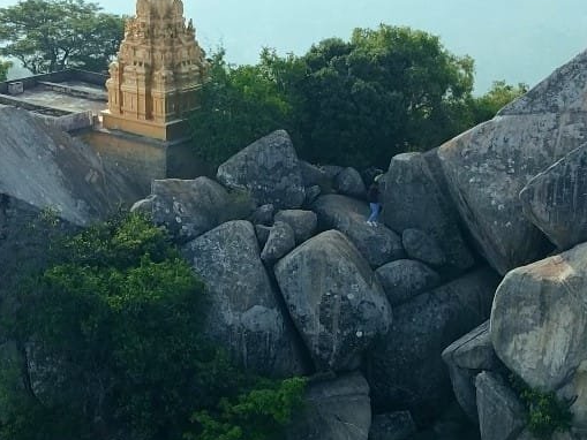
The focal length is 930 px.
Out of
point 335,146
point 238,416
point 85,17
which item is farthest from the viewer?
point 85,17

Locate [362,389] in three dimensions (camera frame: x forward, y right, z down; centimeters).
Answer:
(1713, 123, 307)

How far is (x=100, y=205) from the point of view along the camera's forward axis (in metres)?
19.3

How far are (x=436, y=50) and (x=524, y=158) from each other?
540 centimetres

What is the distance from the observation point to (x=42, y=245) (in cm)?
1737

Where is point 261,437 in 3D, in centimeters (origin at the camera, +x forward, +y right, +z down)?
(1526, -53, 352)

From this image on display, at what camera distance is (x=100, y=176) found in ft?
65.9

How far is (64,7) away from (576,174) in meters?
23.1

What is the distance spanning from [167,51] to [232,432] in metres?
9.85

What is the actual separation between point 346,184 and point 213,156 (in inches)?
121

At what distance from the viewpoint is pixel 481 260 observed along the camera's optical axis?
63.6 feet

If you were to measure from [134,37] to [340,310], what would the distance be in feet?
28.7

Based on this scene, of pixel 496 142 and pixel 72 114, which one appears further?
pixel 72 114

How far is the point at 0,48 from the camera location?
3303 cm

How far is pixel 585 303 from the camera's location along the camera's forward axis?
15199 mm

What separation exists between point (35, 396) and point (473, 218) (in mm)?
8804

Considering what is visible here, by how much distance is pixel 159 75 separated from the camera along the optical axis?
2113 cm

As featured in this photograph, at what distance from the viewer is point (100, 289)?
630 inches

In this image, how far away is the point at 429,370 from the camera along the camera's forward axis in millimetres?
17934

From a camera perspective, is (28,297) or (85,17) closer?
(28,297)

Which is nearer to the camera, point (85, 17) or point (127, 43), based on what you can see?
point (127, 43)

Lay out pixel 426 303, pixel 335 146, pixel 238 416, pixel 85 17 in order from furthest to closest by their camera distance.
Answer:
1. pixel 85 17
2. pixel 335 146
3. pixel 426 303
4. pixel 238 416

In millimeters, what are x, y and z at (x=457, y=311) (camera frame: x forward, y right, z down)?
(18244, 3108, 1744)
